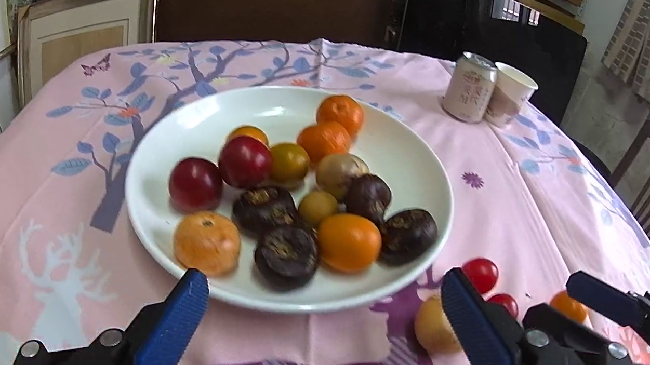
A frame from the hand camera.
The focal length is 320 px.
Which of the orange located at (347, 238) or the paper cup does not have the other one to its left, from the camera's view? the orange
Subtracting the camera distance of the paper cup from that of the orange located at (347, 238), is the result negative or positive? negative
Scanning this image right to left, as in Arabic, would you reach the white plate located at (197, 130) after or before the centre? after
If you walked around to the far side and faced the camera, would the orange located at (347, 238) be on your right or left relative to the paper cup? right
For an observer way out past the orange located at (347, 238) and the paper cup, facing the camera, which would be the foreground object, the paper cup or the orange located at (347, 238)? the paper cup
